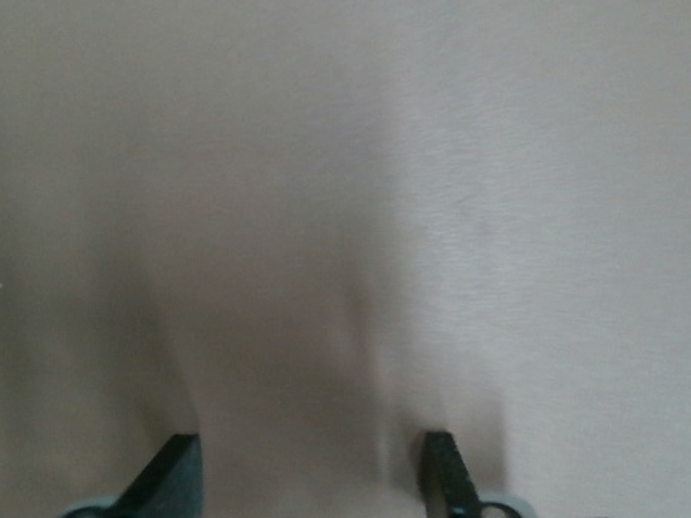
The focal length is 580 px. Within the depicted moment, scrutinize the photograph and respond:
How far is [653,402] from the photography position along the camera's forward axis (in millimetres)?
151

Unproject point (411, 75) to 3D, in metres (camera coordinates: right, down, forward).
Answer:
(0.017, -0.047, 0.147)

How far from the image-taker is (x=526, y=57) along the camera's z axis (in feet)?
0.48

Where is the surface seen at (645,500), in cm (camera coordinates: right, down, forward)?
(7.9, 6.4, 15.3)

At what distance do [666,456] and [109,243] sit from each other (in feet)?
0.51

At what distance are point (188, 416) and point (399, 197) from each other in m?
0.08

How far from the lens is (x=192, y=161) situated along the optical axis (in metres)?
0.15

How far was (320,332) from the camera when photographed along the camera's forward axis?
150 millimetres

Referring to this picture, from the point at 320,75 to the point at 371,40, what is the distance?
1.6 cm

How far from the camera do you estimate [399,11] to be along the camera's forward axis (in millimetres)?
146

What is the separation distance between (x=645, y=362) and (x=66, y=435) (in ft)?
0.50

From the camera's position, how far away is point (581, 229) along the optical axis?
149mm

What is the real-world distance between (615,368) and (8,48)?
17.8 cm

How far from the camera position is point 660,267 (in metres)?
0.15

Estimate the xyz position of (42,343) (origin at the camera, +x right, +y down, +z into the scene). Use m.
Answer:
(-0.078, 0.022, 0.149)

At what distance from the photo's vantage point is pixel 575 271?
15.0 cm

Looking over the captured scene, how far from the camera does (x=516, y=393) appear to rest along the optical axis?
0.496 feet

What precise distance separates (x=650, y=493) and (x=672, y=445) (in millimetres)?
14
